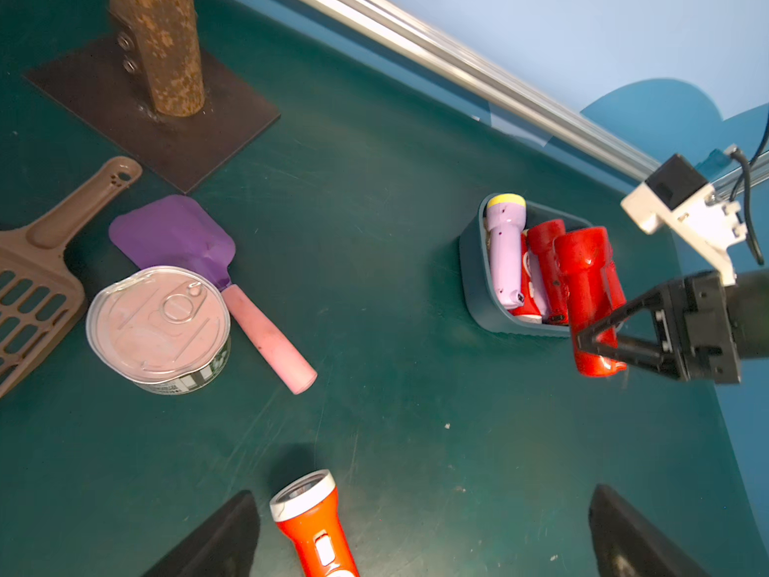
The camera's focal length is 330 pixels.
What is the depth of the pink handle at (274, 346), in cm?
26.1
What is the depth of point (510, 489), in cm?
37.2
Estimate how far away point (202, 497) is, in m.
0.248
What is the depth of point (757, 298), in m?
0.207
